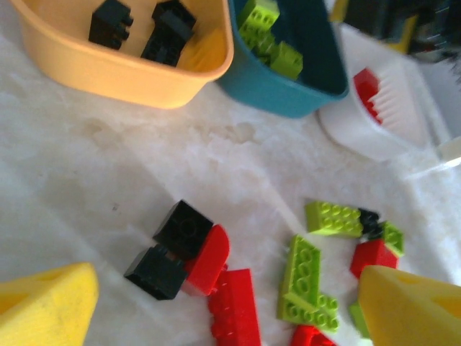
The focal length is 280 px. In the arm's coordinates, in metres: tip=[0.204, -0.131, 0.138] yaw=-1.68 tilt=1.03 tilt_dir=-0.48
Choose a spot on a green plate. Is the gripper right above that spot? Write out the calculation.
Green plate: pixel (306, 280)
Spot straight below the gripper: (129, 297)
Offset right in the image: about 0.149 m
Offset up in the image: about 0.019 m
Image right, in the arm's axes = (cos(yaw), sin(yaw)) = (cos(-1.68), sin(-1.68)) = (-0.109, -0.994)
Image up, in the arm's axes = (-sin(yaw), cos(yaw)) = (0.994, -0.109)
Move = offset right * image right + offset up * image up = 0.149 * (-0.109, -0.994) + 0.019 * (0.994, -0.109) = (0.003, -0.150) m
Goal = tip + move = (0.204, -0.131) + (0.003, -0.150) = (0.207, -0.281) m
Distance to move = sqrt(0.003^2 + (-0.150)^2) = 0.150 m
Lined up (within 0.02 m)? 0.150 >= 0.02, so no
